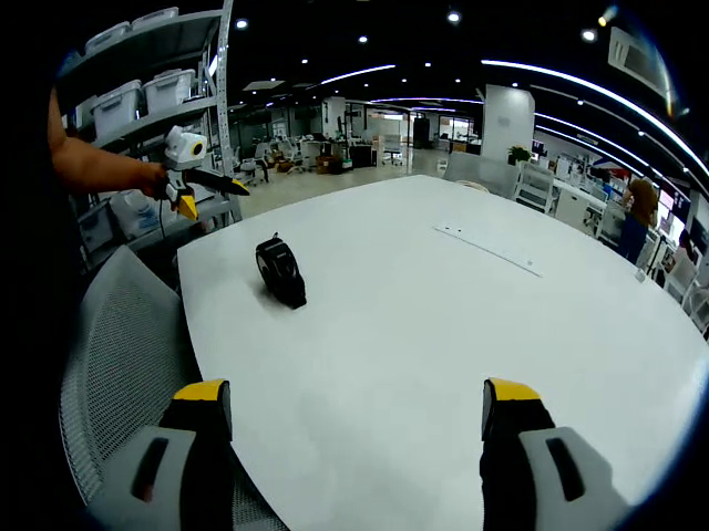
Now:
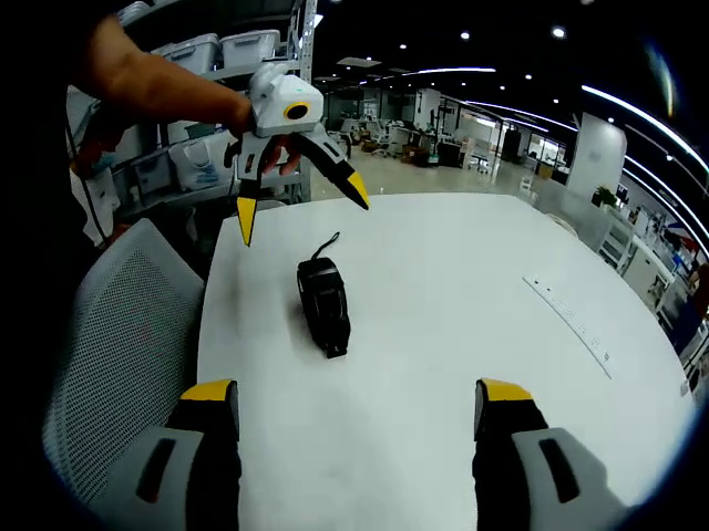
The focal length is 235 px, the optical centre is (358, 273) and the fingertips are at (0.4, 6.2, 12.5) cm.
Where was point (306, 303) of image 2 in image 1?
[267, 272]
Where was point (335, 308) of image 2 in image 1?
[289, 266]
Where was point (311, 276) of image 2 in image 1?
[267, 248]
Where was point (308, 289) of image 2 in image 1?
[267, 257]
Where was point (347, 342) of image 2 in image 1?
[304, 293]
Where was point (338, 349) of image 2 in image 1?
[299, 300]
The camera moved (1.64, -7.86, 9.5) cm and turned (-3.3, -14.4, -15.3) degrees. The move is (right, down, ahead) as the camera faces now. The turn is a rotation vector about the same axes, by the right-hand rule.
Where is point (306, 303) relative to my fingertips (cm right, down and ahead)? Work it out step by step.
Match in image 1: (267, 272)
Lens distortion: small
Without the rotation = (267, 272) rotated by (3.3, 14.4, 15.3) degrees = (334, 244)
Shift in y = 244 - 303 = -59 px
Pixels from centre = 244 - 273 = -29 px
Depth = (focal length × move down - pixels from centre × move ahead) / shift = (235 × (-7.86) - (-29) × 9.5) / (-59) = (-1847.1 - (-275.5)) / (-59) = -1571.6 / (-59) = 26.6 cm
Right of the camera ≈ -6.0 cm
Down from the camera ≈ 3.5 cm
Offset = (right, down, depth) - fingertips = (-6.0, 3.5, 26.6) - (0.4, 6.2, 12.5) = (-6.4, -2.7, 14.1) cm
Between the fingers? no
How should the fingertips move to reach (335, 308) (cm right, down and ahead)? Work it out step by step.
Match in image 1: (289, 266)
Lens distortion: small
Without the rotation = (289, 266) rotated by (3.3, 14.4, 15.3) degrees = (355, 243)
Shift in y = 243 - 308 = -65 px
Pixels from centre = 243 - 273 = -30 px
Depth = (focal length × move down - pixels from centre × move ahead) / shift = (235 × (-7.86) - (-30) × 9.5) / (-65) = (-1847.1 - (-285)) / (-65) = -1562.1 / (-65) = 24.0 cm
Right of the camera = (x - centre x) × depth / focal length = (335 - 358) × 24.0 / 235 = -2.3 cm
Down from the camera = (y - centre y) × depth / focal length = (308 - 273) × 24.0 / 235 = 3.6 cm
Offset = (right, down, depth) - fingertips = (-2.3, 3.6, 24.0) - (0.4, 6.2, 12.5) = (-2.7, -2.6, 11.5) cm
Between the fingers? no
